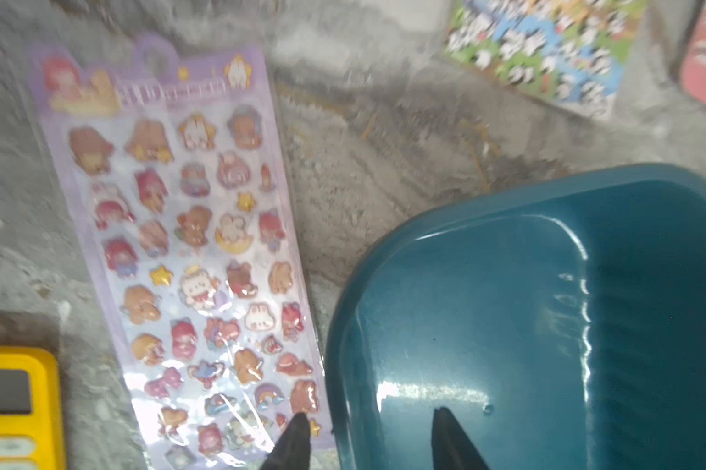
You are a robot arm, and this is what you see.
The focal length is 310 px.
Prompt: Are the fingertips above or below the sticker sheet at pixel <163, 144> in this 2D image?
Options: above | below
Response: below

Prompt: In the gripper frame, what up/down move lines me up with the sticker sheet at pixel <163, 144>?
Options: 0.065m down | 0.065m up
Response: 0.065m up

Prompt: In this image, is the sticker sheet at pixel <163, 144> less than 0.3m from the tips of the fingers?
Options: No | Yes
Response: Yes

